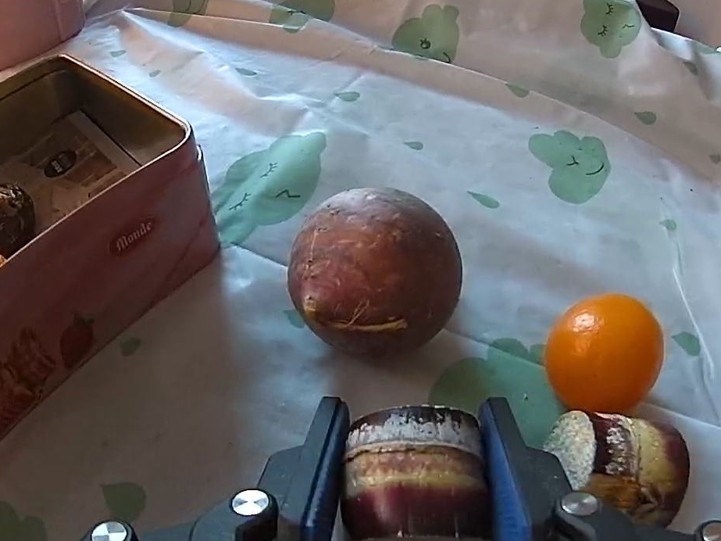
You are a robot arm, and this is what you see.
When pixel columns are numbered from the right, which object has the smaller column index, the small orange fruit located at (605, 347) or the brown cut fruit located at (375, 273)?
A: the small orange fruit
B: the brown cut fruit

A: the small orange fruit

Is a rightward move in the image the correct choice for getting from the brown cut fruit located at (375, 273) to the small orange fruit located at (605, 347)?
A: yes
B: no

A: yes

